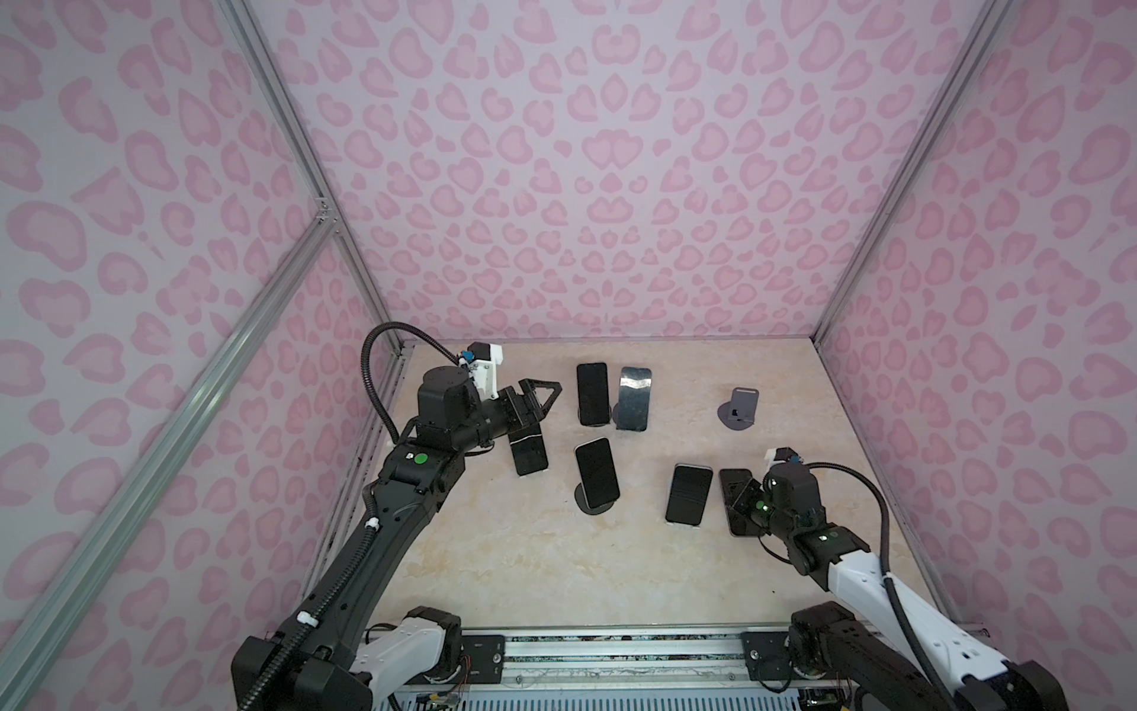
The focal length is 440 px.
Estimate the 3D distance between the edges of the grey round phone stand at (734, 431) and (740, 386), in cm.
10.8
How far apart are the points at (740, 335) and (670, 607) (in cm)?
76.8
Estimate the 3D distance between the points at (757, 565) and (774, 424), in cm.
34.2
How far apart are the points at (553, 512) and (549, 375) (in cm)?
37.4
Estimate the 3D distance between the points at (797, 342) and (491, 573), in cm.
99.2
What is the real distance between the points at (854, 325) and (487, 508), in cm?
99.6
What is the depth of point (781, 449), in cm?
79.4
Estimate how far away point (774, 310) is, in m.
1.203
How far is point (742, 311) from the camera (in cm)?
120.8
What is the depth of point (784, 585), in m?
0.831
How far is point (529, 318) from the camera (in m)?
1.211
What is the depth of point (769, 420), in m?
1.061
